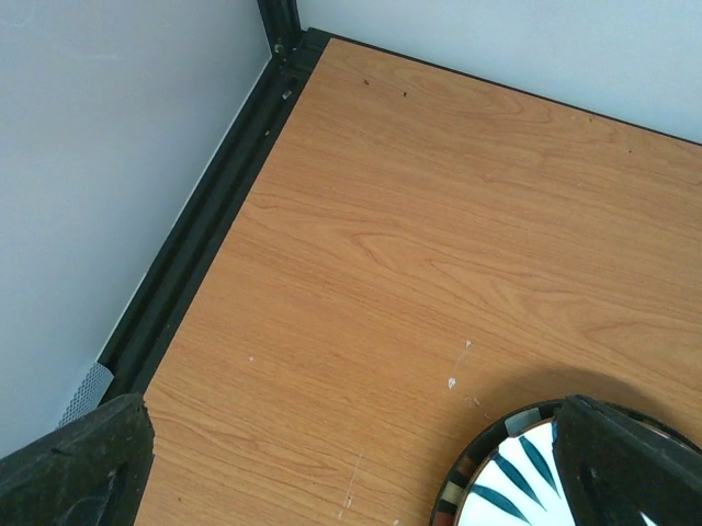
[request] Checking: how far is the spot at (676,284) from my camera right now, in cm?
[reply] 35.2
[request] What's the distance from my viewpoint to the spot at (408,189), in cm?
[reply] 38.8
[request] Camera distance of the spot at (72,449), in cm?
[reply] 6.9
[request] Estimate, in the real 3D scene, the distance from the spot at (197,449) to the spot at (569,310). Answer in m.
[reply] 0.314
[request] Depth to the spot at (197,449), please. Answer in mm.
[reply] 325
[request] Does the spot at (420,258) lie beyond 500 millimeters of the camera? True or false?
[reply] False.
